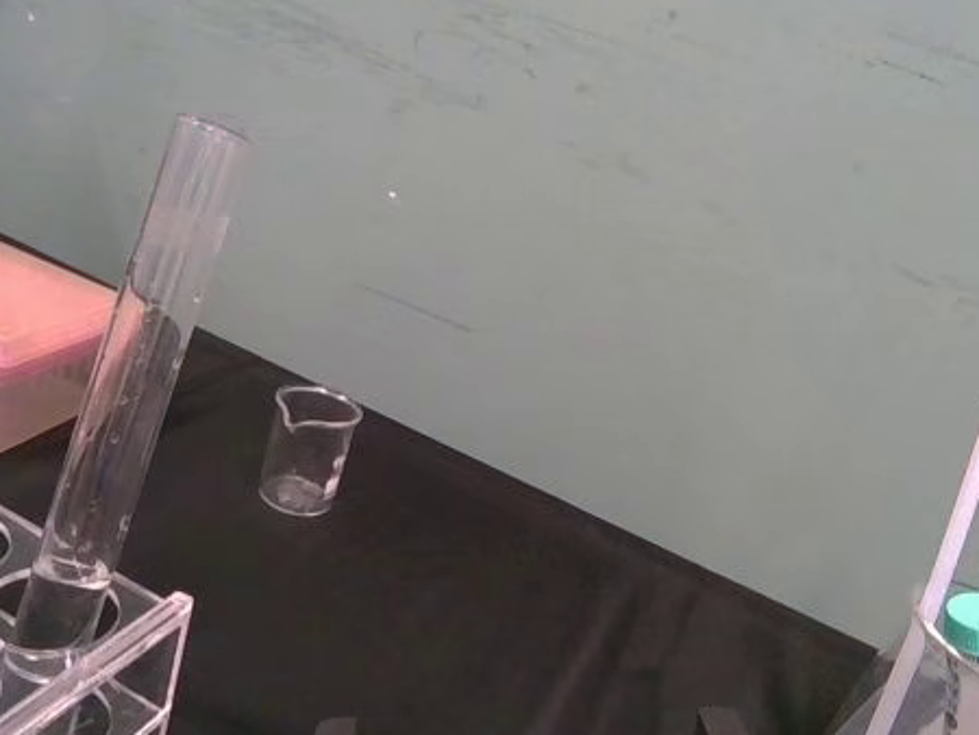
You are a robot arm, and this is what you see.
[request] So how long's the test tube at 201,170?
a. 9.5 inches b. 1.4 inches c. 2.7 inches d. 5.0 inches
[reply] d. 5.0 inches
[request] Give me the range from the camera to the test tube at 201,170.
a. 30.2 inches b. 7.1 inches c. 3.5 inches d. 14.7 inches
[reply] b. 7.1 inches
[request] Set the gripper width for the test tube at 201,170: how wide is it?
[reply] 0.7 inches
